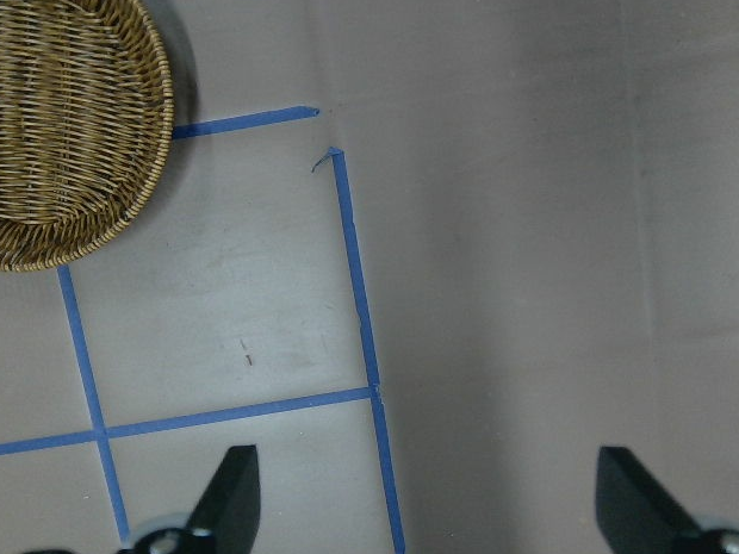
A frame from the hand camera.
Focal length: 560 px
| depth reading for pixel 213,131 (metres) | 0.443 |
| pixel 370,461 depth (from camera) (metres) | 0.486 |
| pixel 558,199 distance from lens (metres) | 0.451 |
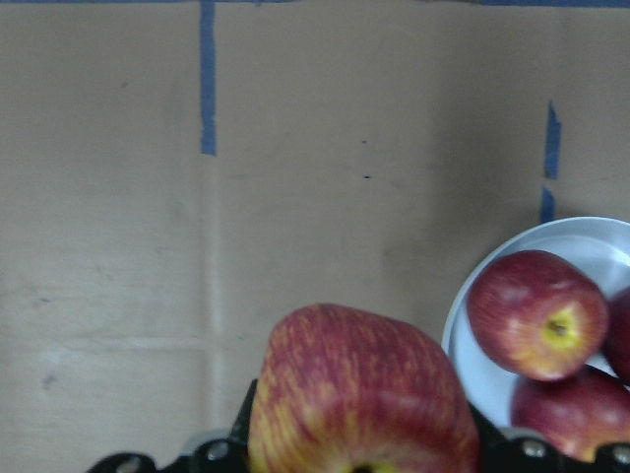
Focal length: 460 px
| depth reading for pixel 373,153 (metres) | 0.310 |
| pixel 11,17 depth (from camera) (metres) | 0.293 |
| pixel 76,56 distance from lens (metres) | 0.297 |
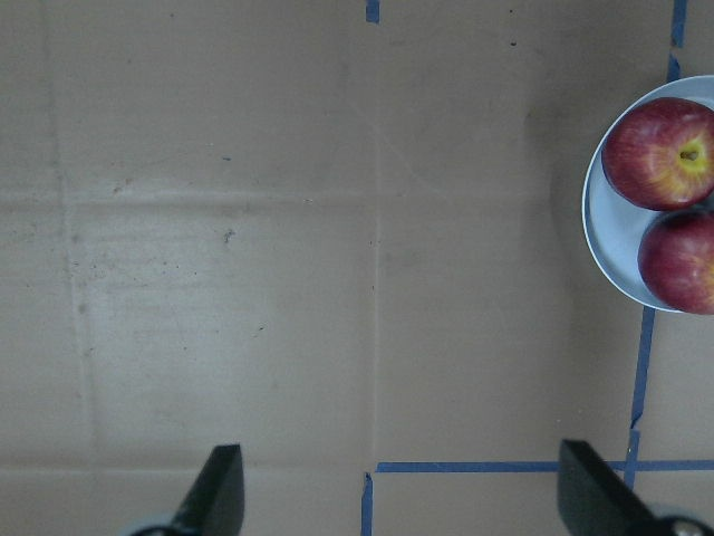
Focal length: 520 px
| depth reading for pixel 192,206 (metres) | 0.414 |
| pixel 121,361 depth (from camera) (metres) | 0.437 |
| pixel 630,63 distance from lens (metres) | 0.397 |
